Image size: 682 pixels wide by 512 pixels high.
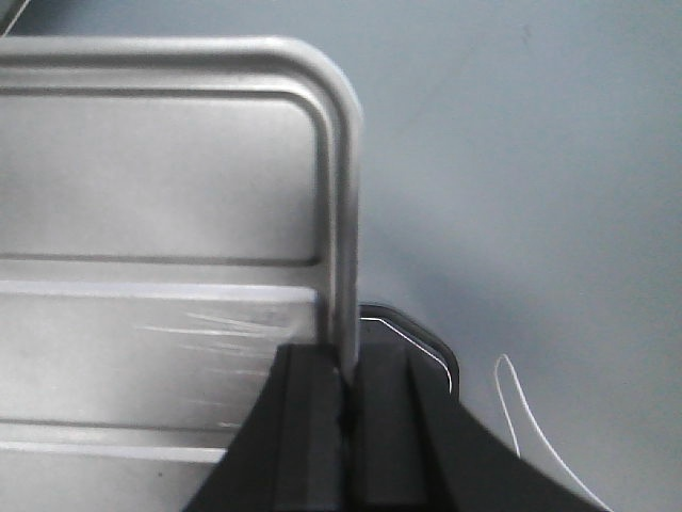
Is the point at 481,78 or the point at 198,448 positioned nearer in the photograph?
the point at 198,448

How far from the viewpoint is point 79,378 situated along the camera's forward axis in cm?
14.5

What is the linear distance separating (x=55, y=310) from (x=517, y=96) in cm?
93.7

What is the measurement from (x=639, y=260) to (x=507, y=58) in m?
0.44

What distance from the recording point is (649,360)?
100.1 centimetres

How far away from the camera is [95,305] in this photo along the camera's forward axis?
0.14 meters

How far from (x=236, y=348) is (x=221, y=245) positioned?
3.0cm

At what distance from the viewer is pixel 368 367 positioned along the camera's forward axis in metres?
0.10

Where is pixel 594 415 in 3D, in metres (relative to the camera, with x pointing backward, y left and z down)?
(-1.004, -0.478, 0.334)

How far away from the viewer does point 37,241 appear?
138 millimetres

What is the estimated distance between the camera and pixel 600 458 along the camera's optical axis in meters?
1.02

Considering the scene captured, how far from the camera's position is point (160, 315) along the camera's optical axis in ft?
0.46

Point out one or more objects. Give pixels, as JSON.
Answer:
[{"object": "thin white cable", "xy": [510, 427]}]

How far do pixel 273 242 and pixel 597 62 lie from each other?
3.197 feet

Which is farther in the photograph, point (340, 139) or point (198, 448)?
point (198, 448)

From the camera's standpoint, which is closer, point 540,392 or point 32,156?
point 32,156

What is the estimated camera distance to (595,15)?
916mm

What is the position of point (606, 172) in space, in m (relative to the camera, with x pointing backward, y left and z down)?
(-0.950, -0.475, -0.118)
